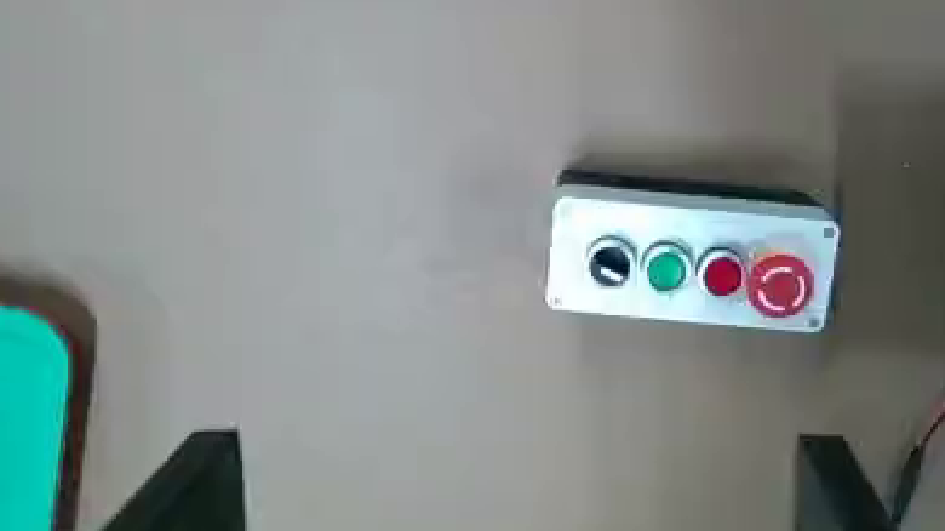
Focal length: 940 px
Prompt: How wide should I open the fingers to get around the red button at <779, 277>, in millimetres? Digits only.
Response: 37

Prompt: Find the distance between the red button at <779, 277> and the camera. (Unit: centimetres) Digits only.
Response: 55

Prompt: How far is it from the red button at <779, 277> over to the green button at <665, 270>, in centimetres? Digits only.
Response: 7

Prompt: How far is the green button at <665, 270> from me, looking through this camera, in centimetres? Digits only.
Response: 55

